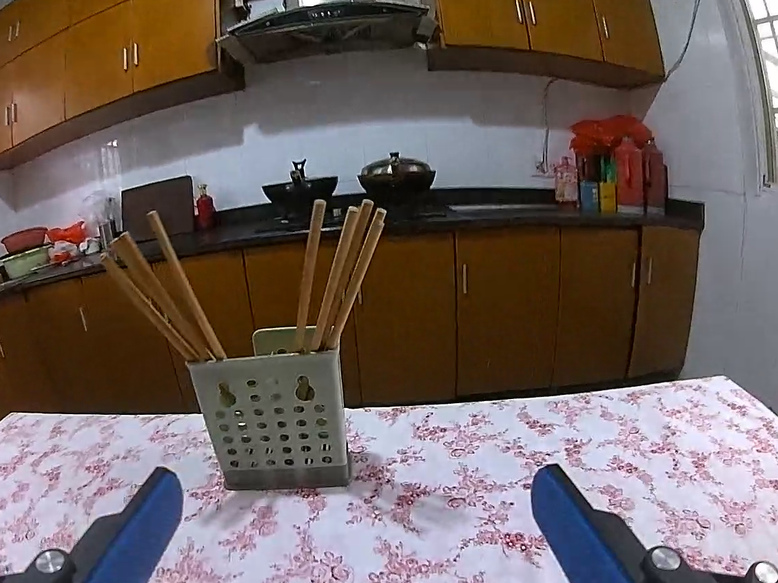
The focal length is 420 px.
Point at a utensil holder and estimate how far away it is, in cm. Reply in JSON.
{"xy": [273, 413], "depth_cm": 35.8}
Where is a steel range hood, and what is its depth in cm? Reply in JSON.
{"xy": [326, 15], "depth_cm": 121.1}
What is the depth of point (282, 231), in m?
1.465
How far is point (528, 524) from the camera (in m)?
0.316
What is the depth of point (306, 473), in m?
0.387
